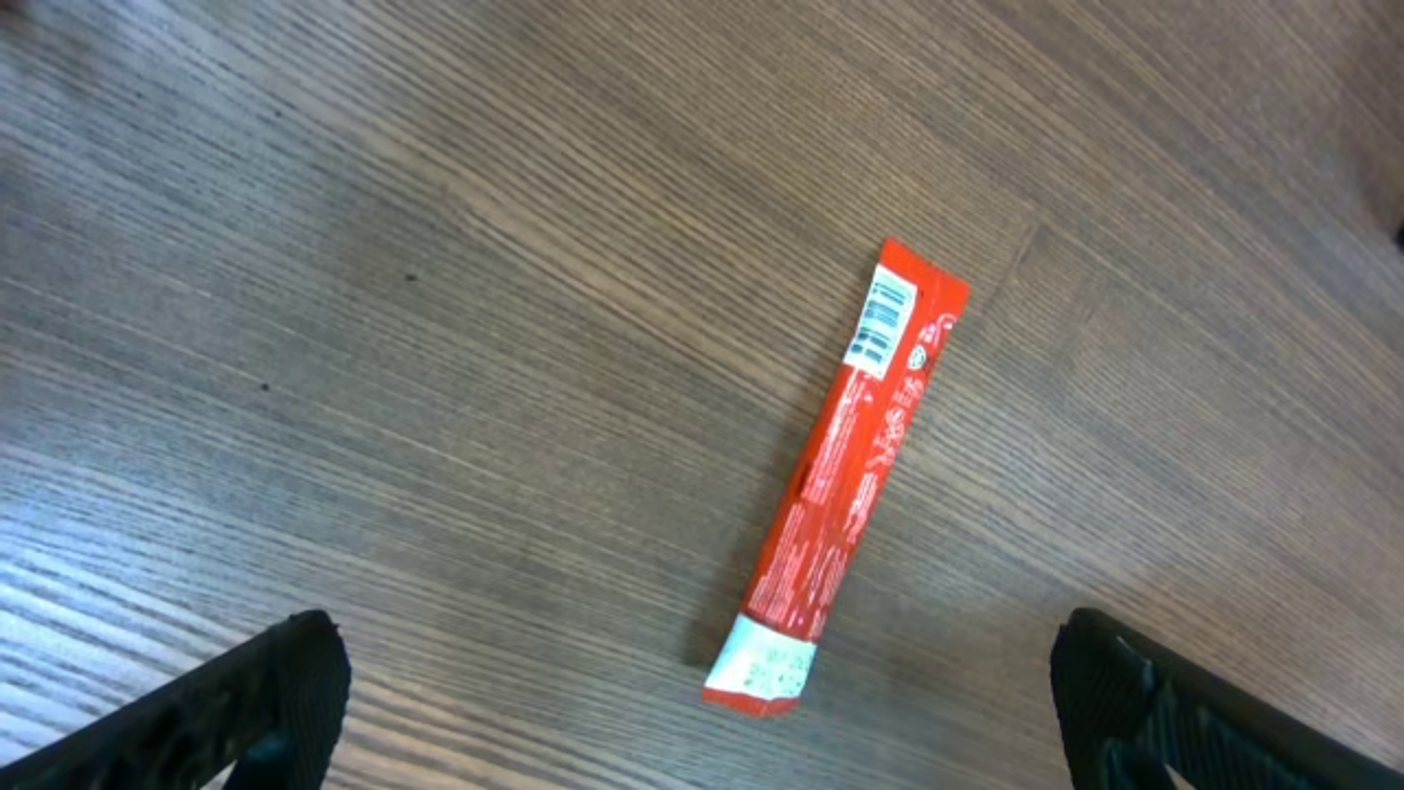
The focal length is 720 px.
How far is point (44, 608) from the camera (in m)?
0.176
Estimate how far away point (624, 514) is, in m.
0.214
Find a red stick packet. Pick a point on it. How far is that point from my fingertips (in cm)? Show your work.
Where the fingertips would meet: at (698, 648), depth ~ 9.5 cm
Red stick packet: at (913, 306), depth ~ 22.9 cm
Forward = object depth - fingertip depth = 22.9 - 9.5 = 13.4 cm
Right of the fingertips ~ 6.8 cm
Down from the fingertips ~ -6.3 cm
Total distance = sqrt(forward**2 + right**2 + down**2) = sqrt(13.4**2 + 6.8**2 + (-6.3)**2) = 16.3 cm
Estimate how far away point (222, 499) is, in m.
0.183
